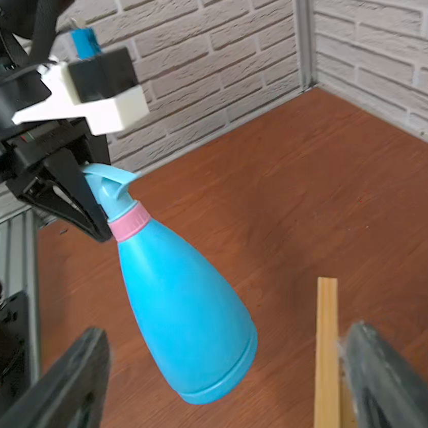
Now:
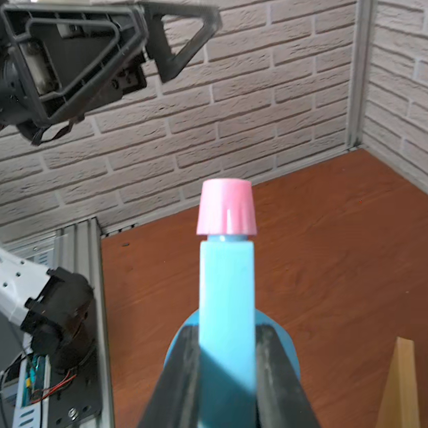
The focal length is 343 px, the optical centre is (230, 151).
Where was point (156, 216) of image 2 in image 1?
hidden
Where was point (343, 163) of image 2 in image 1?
[298, 105]
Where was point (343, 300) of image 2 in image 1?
[299, 248]
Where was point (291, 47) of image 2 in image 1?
out of view
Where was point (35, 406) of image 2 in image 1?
out of view
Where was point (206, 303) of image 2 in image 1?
moved
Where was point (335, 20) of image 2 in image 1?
out of view
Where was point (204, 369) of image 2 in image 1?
on the gripper
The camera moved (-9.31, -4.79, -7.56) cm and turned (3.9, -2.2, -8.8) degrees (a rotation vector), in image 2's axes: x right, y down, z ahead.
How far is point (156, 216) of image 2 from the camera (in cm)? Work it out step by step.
Same point in image 1: hidden, so can't triangulate
Depth by eye: about 87.4 cm
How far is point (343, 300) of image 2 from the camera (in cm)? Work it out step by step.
Same point in image 1: (299, 248)
Lens distortion: small, but non-square pixels can throw off triangulation
Depth by eye: about 58.3 cm
